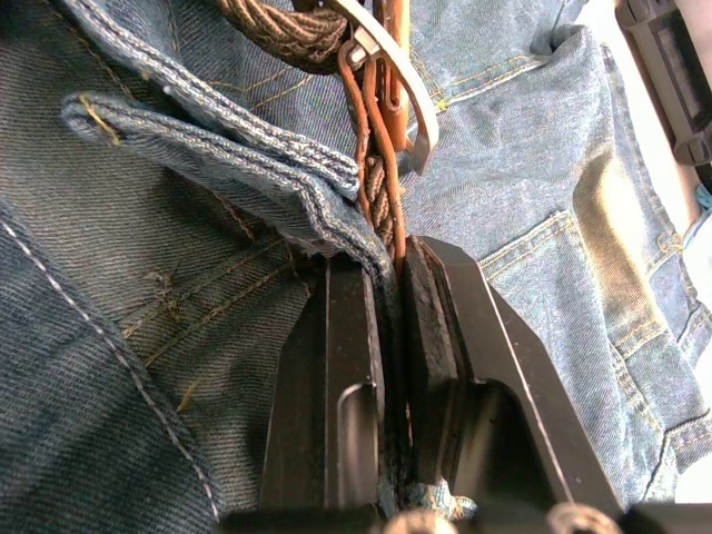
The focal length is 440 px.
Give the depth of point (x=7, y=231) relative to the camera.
about 8.3 centimetres

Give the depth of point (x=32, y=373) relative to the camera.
about 8.0 centimetres

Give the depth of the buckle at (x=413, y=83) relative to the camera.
about 8.2 centimetres

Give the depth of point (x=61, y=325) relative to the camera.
about 8.5 centimetres

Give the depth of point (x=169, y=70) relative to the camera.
about 6.9 centimetres

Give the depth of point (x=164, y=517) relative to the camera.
about 8.2 centimetres

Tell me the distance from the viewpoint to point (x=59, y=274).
about 8.7 centimetres

